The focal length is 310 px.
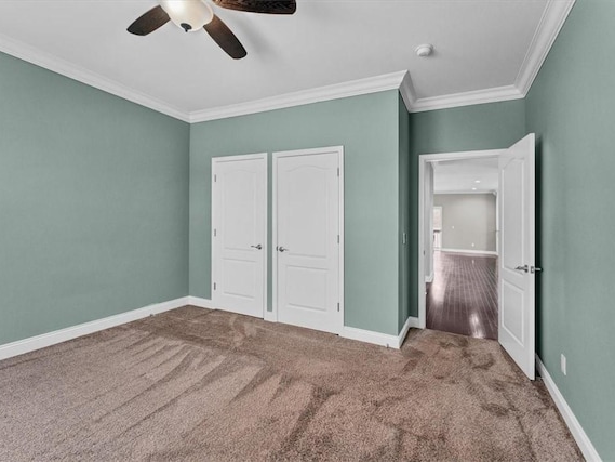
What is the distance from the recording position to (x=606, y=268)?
1557 mm

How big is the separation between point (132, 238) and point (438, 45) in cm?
380

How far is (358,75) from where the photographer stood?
10.4ft

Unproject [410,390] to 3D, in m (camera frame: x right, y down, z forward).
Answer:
(0.78, 1.20, 2.36)

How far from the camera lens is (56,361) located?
8.93 ft

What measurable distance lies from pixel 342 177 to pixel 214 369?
2.26 m

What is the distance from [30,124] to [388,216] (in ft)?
11.4

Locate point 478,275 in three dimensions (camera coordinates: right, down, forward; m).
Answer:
(4.14, 1.07, 7.58)

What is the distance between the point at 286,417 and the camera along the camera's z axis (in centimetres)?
202

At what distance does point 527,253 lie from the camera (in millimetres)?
2580

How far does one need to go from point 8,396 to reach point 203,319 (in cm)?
189

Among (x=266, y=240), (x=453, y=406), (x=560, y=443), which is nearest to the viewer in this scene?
(x=560, y=443)

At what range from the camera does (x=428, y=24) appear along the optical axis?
2.34m

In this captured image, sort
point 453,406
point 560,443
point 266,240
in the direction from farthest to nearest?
point 266,240 > point 453,406 > point 560,443

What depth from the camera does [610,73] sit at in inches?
60.0

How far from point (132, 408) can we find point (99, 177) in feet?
8.13

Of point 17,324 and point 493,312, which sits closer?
point 17,324

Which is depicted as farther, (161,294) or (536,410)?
(161,294)

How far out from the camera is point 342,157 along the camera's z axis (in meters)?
3.45

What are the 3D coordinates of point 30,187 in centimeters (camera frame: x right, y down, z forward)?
(-254, -40, 286)

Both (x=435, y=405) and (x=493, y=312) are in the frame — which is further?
(x=493, y=312)

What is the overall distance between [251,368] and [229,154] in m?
2.76

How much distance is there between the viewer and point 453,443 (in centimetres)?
181
